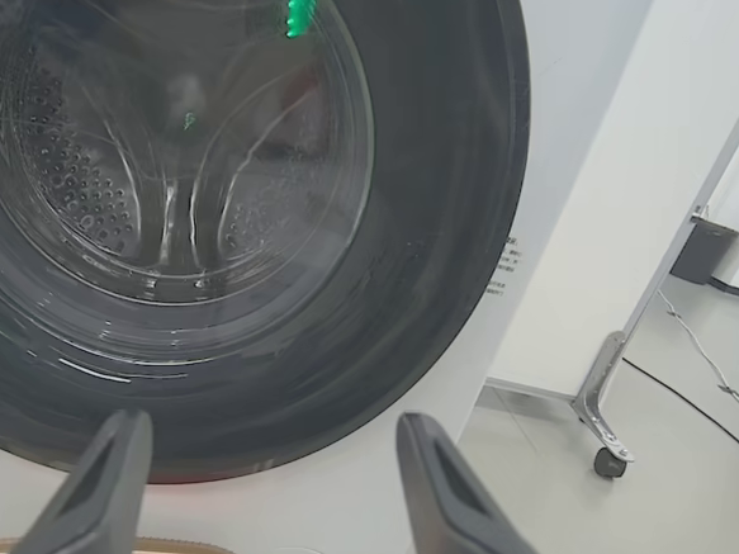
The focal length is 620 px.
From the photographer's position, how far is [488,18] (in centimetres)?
38.5

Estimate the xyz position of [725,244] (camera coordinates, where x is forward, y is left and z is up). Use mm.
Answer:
(3028, -1596, 135)

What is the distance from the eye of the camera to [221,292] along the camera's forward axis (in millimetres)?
470

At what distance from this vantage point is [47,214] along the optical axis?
1.404 ft

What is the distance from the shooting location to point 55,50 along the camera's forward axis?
1.294 ft

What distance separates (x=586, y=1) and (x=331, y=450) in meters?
0.376

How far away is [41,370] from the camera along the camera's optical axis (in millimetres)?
413

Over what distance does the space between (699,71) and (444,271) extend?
798 mm

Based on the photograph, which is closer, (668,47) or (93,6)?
(93,6)

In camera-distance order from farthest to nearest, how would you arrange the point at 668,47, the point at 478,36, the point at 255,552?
the point at 668,47
the point at 255,552
the point at 478,36

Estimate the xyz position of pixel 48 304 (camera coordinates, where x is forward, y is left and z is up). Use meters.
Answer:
(0.428, 0.234, -0.018)

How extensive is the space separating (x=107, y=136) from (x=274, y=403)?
0.223 metres

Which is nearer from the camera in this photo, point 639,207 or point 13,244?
point 13,244

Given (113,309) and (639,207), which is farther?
(639,207)

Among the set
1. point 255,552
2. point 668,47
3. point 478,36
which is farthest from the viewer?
point 668,47

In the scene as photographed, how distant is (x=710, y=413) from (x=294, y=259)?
1586 millimetres

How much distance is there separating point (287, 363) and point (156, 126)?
0.188 meters

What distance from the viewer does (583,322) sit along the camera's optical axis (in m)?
1.180

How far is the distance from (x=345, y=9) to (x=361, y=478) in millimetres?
376

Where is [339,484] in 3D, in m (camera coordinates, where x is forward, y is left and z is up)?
(0.547, 0.026, -0.190)

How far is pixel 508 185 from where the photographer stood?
0.411m

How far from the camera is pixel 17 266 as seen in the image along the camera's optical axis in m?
0.418

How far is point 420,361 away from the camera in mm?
440
